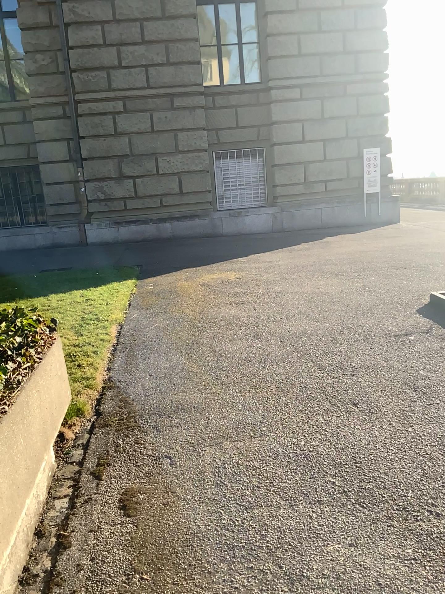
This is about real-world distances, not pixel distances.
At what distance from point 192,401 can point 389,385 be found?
130cm

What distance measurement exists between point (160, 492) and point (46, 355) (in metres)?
0.91

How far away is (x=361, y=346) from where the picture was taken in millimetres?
3928

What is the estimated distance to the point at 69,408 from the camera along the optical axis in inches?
127

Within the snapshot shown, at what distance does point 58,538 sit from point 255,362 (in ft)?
6.56

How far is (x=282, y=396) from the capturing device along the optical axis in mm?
3219

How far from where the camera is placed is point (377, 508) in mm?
2150

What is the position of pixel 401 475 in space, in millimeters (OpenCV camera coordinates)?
(853, 880, 2342)

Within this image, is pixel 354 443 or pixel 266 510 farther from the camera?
pixel 354 443

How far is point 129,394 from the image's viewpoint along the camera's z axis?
3.42 meters

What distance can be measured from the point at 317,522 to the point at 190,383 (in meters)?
1.60

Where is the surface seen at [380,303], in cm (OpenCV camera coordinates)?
(158, 13, 490)

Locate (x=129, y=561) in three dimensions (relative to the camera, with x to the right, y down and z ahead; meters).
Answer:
(-0.37, 1.08, 1.97)

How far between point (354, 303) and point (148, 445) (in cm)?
291

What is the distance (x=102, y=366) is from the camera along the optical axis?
386cm

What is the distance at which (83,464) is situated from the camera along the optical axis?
2.65 metres

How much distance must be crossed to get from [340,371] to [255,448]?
3.65 feet

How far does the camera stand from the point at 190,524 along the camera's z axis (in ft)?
7.02

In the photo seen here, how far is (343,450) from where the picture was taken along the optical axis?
2.59m
